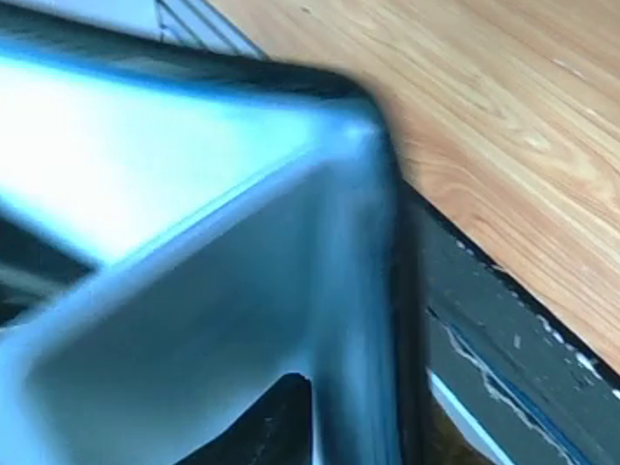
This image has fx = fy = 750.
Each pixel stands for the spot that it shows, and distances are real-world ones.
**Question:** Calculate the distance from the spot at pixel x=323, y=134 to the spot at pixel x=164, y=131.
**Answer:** 0.024 metres

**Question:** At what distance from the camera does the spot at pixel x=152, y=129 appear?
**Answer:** 0.114 metres

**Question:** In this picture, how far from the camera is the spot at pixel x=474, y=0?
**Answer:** 0.316 metres

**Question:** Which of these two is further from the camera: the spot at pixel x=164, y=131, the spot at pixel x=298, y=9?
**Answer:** the spot at pixel x=298, y=9

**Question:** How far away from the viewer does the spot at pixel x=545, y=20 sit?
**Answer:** 0.280 metres

